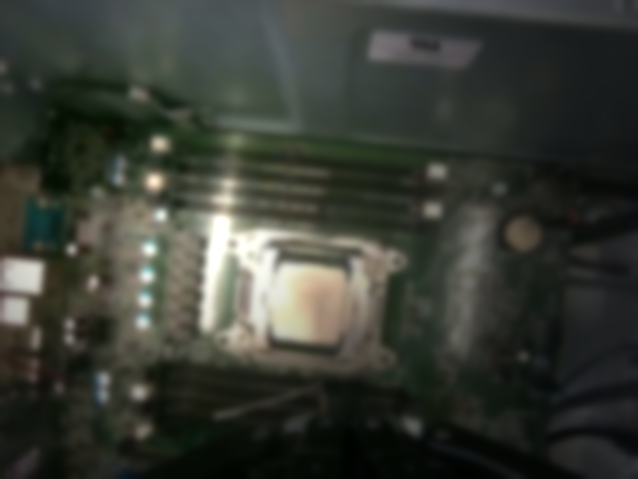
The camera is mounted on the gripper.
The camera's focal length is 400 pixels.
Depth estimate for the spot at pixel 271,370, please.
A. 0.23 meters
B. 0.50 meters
A.

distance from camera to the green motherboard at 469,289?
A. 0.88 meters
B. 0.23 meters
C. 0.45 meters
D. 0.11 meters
B.

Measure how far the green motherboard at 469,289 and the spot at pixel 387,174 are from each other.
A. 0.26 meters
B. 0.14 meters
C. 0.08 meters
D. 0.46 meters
C.

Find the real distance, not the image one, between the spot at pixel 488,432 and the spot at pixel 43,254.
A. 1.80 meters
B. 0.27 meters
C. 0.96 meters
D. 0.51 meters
B.

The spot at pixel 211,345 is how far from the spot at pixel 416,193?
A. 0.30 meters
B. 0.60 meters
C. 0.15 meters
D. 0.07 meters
C.

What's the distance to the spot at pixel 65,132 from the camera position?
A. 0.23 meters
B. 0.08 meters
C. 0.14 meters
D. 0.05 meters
A.

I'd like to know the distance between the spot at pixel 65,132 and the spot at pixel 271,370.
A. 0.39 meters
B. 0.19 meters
B.

